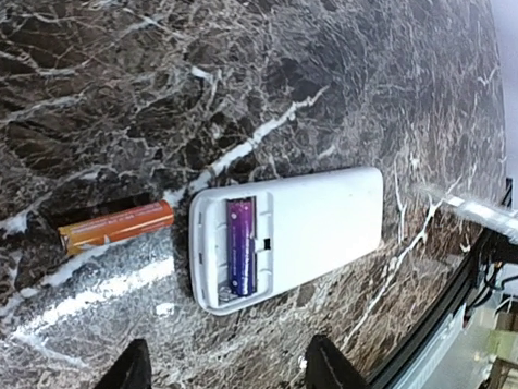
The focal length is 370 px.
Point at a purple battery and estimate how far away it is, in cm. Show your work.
Position in the image: (242, 247)
Edge pixels: (226, 246), (254, 246)
Size in pixels = 254 - 226 = 28 px
Physical size ≈ 1.2 cm
Distance = focal length * physical size / size in pixels = 370 * 1.2 / 28 = 15.9 cm
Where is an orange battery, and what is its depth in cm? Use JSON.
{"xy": [115, 226], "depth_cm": 12.6}
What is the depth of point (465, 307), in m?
0.43
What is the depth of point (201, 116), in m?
0.16
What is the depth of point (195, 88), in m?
0.15
